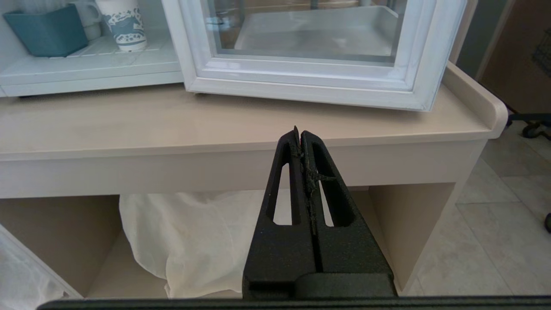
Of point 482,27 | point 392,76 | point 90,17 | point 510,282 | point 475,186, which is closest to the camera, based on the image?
point 392,76

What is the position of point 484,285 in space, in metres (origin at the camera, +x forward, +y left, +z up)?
(1.026, -0.770, -0.486)

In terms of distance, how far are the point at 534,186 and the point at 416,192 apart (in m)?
1.198

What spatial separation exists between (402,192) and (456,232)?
29.68 inches

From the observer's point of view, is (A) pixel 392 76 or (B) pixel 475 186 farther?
(B) pixel 475 186

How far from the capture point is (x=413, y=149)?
0.377 meters

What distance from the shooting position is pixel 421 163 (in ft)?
1.301

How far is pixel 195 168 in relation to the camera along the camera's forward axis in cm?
39.9

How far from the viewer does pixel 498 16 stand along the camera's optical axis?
65.20 inches

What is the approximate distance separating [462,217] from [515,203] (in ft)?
0.909

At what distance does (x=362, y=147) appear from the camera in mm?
372

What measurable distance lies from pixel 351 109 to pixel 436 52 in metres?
0.136

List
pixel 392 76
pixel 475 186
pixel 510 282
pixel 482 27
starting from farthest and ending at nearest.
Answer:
pixel 482 27 → pixel 475 186 → pixel 510 282 → pixel 392 76

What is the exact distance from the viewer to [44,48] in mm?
504

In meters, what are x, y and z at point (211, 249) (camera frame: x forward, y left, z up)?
(0.671, 0.158, -0.226)

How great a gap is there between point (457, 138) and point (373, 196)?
1.732 ft

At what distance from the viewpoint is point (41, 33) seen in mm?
486

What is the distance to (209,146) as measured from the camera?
37.4 cm

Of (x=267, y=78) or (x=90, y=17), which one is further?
(x=90, y=17)

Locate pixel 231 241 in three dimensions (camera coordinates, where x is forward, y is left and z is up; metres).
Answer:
(0.650, 0.105, -0.201)

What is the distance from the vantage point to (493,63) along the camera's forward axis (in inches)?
72.58

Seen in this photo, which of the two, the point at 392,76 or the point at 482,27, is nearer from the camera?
the point at 392,76

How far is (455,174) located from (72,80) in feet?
2.126
